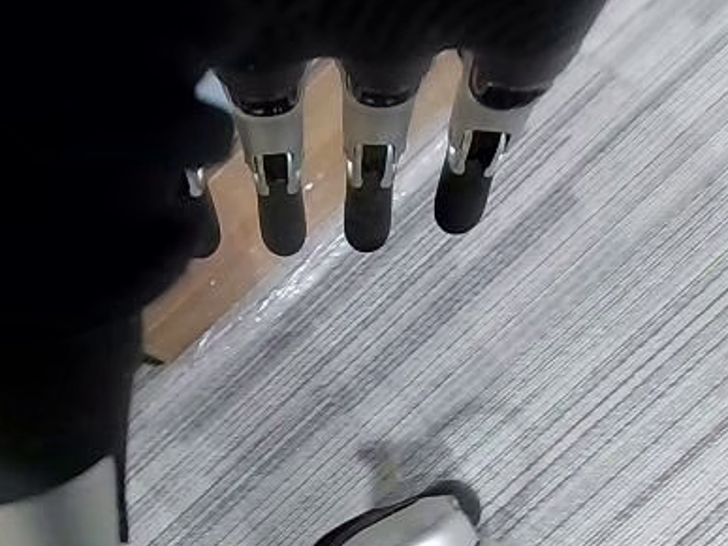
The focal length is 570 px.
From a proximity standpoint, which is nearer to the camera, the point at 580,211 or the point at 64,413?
the point at 64,413

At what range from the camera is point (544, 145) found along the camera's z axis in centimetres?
63.9

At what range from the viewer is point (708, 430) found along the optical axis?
52.1 cm

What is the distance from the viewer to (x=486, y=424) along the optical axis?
1.774ft

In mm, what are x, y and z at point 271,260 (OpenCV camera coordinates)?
(-105, -14, 635)

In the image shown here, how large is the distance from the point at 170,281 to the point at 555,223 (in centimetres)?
58.4

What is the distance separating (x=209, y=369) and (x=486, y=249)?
321 millimetres

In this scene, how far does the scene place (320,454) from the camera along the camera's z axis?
55.0 centimetres

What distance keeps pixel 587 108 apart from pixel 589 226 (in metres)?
0.137

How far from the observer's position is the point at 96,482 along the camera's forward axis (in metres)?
0.070

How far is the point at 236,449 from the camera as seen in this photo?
0.564m

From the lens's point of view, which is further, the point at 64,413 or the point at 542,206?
the point at 542,206

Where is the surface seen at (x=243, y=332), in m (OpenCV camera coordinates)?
(-0.133, 0.065, 0.611)

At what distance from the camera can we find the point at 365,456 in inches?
21.36

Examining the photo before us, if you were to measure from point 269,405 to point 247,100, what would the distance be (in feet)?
1.652

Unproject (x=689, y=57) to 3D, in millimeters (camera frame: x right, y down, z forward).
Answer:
(340, -224, 648)

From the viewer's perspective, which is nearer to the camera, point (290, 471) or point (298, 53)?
point (298, 53)

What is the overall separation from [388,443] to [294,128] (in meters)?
0.459

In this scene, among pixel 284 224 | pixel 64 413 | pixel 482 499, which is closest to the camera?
pixel 64 413

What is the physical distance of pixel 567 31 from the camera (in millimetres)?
83

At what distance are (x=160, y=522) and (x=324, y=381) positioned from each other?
22.2 centimetres

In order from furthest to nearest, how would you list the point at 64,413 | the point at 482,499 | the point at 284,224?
the point at 482,499 → the point at 284,224 → the point at 64,413

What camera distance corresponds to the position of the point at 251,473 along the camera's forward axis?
0.553 meters
